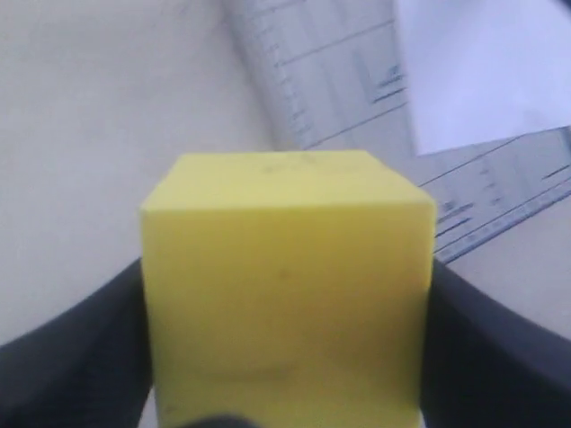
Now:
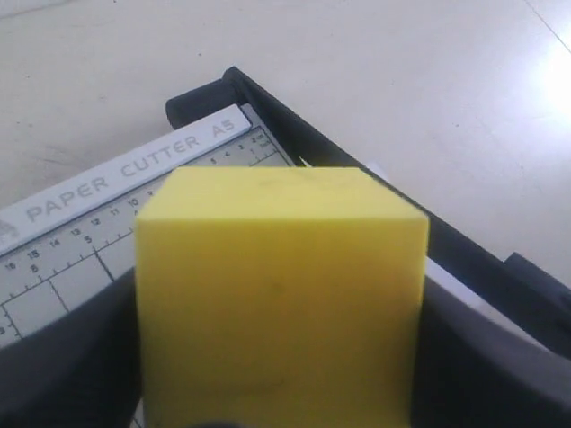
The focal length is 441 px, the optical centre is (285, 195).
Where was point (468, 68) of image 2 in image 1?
out of view
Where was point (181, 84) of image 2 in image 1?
out of view
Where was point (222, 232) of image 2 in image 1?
moved
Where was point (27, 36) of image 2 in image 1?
out of view
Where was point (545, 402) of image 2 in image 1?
on the gripper
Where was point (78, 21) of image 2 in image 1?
out of view
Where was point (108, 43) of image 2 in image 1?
out of view
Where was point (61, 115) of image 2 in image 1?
out of view
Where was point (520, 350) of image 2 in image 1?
on the gripper
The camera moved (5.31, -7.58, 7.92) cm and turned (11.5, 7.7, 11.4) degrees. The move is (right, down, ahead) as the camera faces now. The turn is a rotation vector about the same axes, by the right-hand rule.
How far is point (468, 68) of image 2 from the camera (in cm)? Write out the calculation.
Same point in image 1: out of view, so can't triangulate
Depth by eye ≈ 40.6 cm
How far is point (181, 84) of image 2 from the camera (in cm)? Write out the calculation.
Same point in image 1: out of view, so can't triangulate
Depth by eye ≈ 30.6 cm
